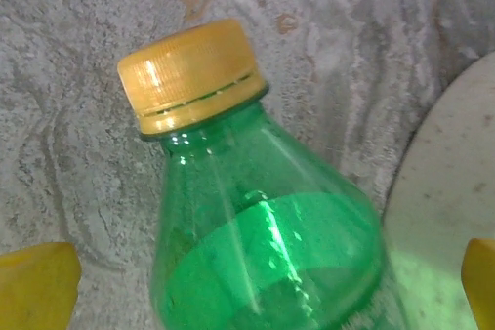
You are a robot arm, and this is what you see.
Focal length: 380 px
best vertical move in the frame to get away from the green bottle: down
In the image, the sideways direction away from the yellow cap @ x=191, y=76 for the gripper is right.
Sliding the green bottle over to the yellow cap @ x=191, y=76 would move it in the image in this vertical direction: up.
